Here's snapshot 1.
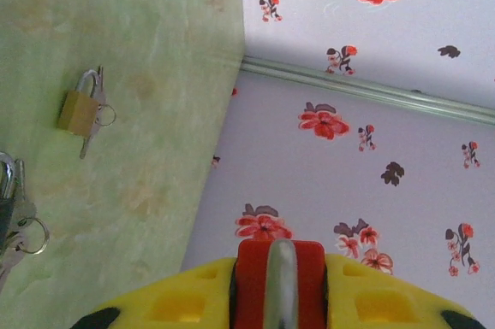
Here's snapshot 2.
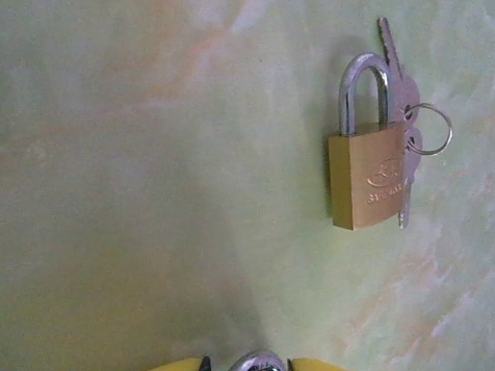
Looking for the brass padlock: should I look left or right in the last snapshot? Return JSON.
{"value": "right"}
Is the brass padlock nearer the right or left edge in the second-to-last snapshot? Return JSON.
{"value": "left"}
